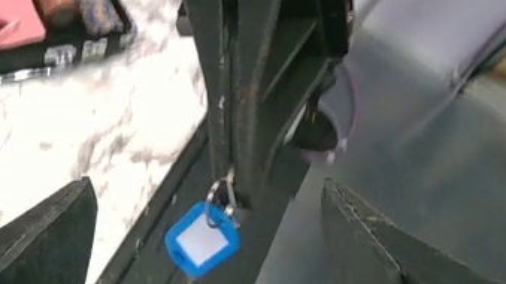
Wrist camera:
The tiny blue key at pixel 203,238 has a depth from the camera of 21.9 centimetres.
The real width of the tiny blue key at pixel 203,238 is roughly 2.3 centimetres.
